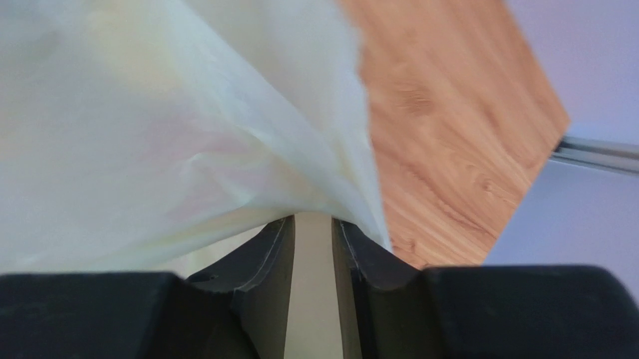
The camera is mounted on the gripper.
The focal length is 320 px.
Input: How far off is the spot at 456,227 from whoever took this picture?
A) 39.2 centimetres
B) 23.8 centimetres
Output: A
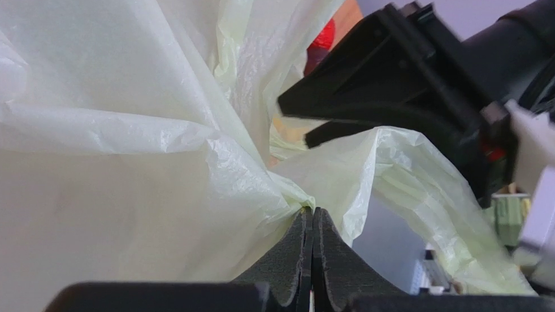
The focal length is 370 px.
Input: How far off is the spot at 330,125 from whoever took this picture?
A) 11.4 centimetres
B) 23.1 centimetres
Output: B
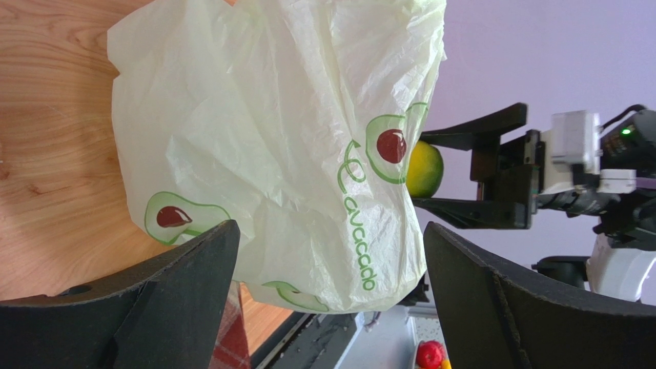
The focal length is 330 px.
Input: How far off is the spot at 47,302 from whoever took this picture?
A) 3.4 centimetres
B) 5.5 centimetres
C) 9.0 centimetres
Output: B
